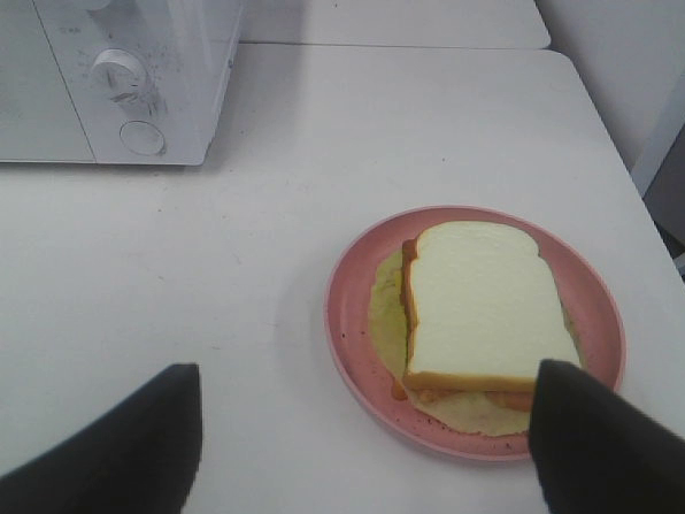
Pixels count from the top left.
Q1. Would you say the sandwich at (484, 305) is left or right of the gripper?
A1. Right.

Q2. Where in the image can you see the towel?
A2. I can't see the towel here.

